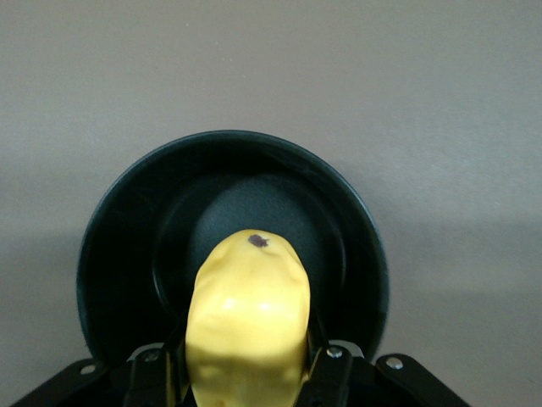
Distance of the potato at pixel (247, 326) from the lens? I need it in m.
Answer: Around 0.109 m.
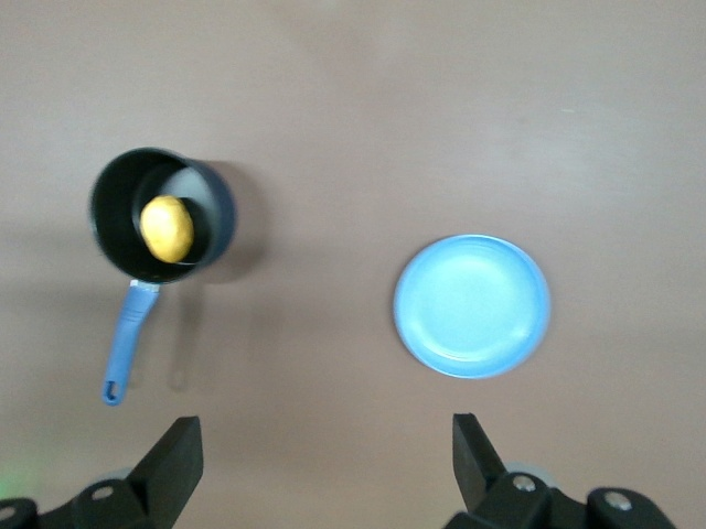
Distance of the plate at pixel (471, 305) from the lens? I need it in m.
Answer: Around 0.582 m.
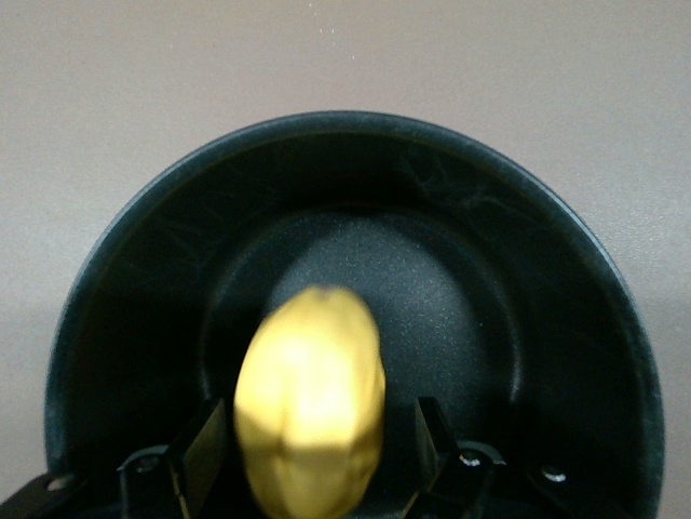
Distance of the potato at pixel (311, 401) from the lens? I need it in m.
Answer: Around 0.139 m.
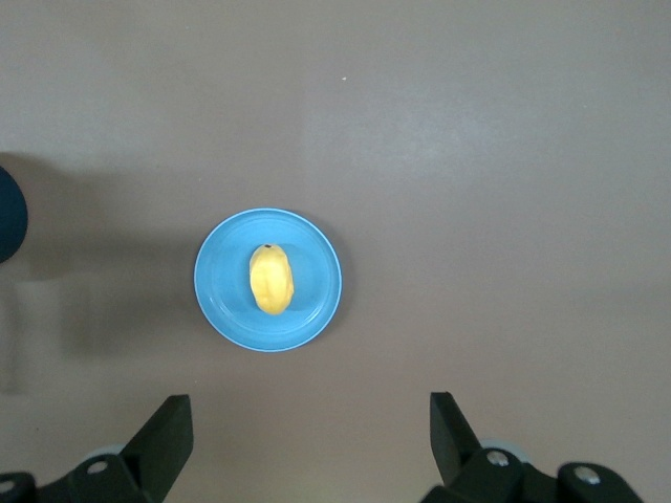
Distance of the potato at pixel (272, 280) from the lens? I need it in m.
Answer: Around 0.496 m.
